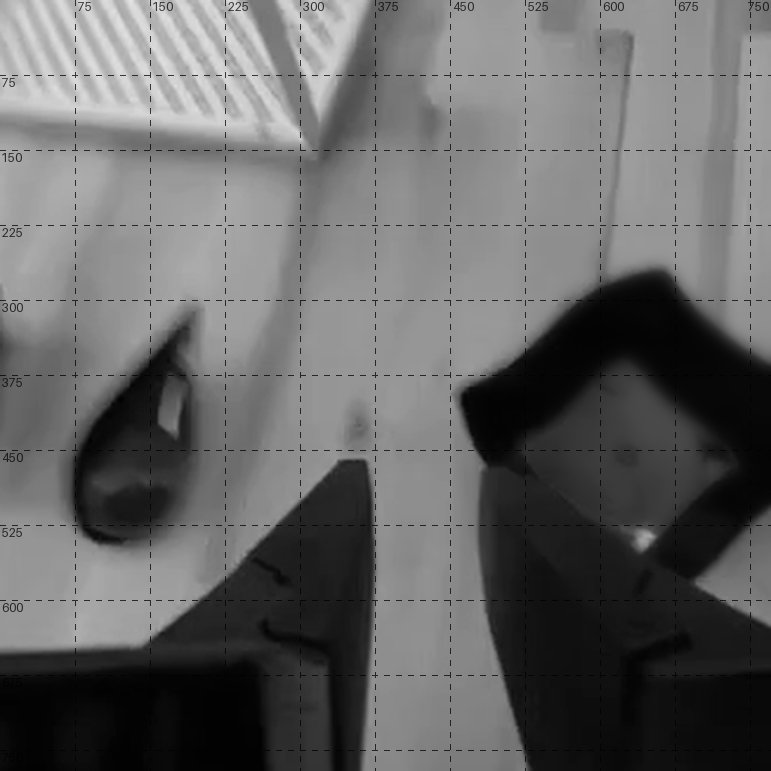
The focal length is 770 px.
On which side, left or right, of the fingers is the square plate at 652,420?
right
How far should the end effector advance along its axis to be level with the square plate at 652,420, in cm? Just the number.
14.4
